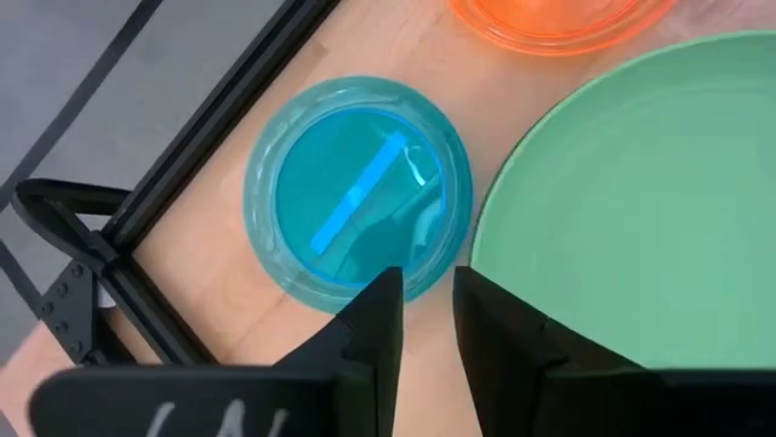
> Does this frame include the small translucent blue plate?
yes
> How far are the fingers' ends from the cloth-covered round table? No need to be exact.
not visible
